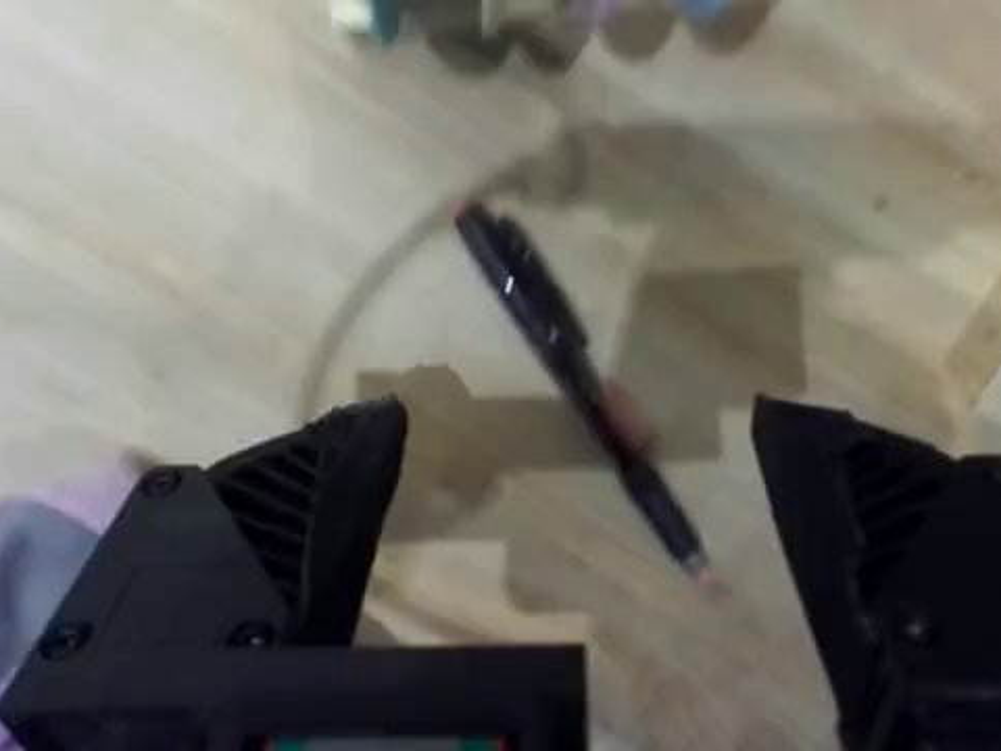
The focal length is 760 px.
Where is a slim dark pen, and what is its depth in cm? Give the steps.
Pixel: (534, 301)
Endpoints: (473, 204), (708, 580)
Apparent size = sqrt((708 - 473)^2 + (580 - 204)^2) = 443 px
Physical size ≈ 14.3 cm
Distance = focal length * physical size / apparent size = 760 * 14.3 / 443 = 24.5 cm
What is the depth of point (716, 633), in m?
0.255
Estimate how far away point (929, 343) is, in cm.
23.8
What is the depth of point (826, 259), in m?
0.235
